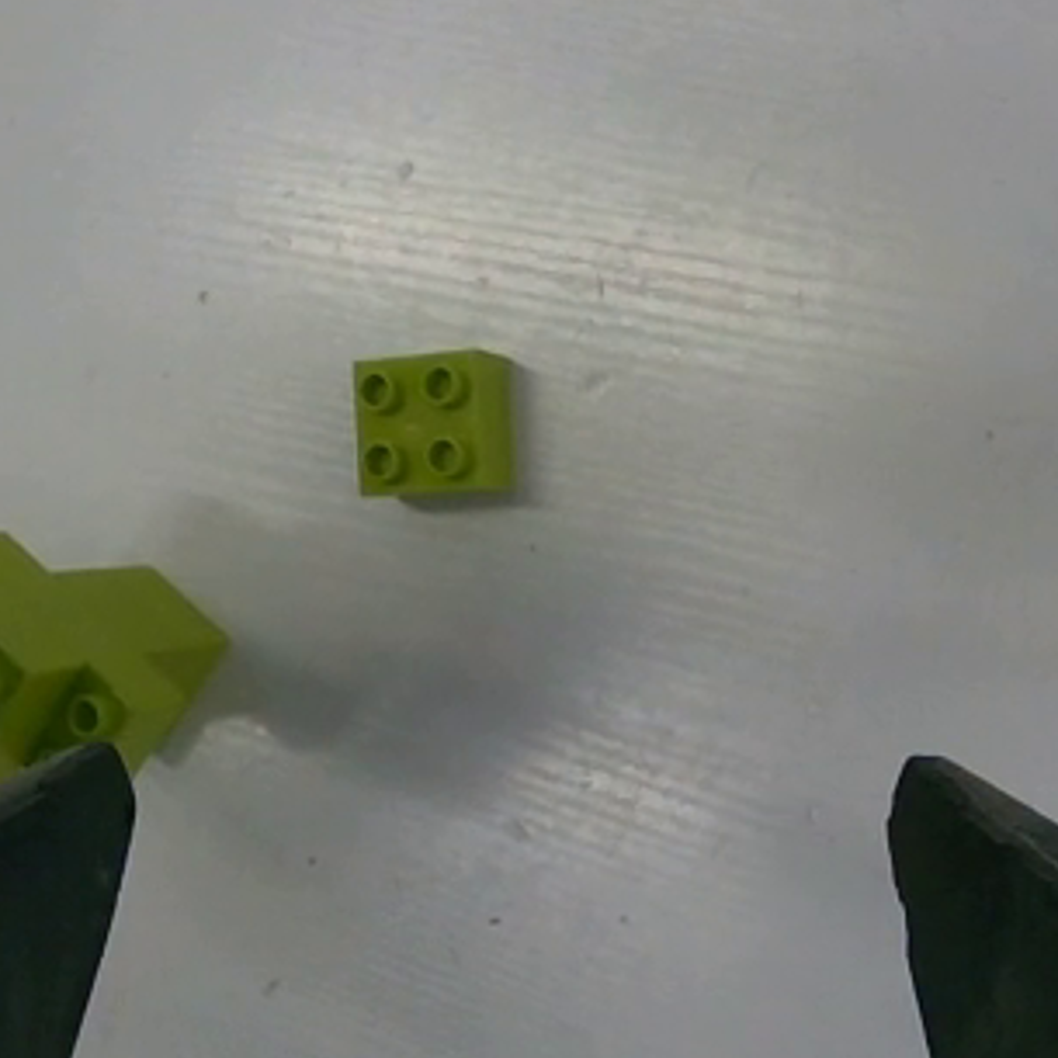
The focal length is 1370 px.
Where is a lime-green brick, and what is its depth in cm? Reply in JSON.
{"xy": [435, 435], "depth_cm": 30.9}
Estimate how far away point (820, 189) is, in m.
0.293
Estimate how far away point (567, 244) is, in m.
0.314
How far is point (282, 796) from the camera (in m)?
0.351
